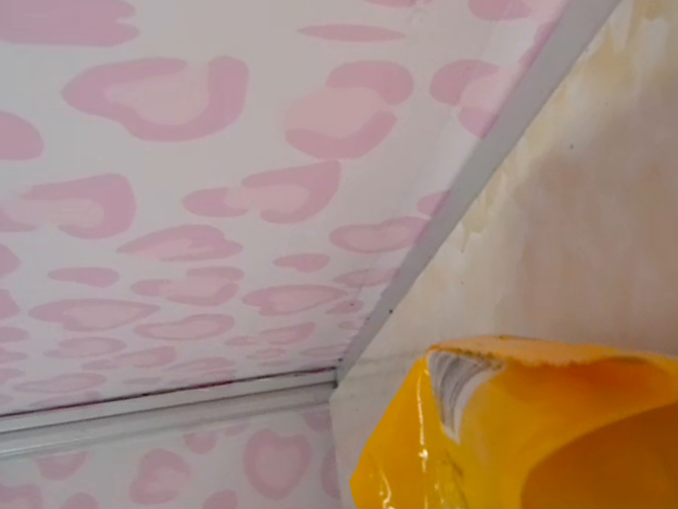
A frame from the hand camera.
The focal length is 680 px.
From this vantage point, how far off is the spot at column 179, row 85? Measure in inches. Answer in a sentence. The photo places the spot at column 179, row 85 at a depth of 10.3 inches.
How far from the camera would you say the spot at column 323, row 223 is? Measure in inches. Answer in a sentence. From where the picture was taken, the spot at column 323, row 223 is about 15.7 inches away.
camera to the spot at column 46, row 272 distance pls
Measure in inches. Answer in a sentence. The camera is separated from the spot at column 46, row 272 by 16.5 inches.
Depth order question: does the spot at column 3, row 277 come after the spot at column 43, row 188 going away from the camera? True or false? true
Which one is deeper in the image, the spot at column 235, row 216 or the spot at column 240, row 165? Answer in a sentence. From the camera's viewpoint, the farther of the spot at column 240, row 165 and the spot at column 235, row 216 is the spot at column 235, row 216.
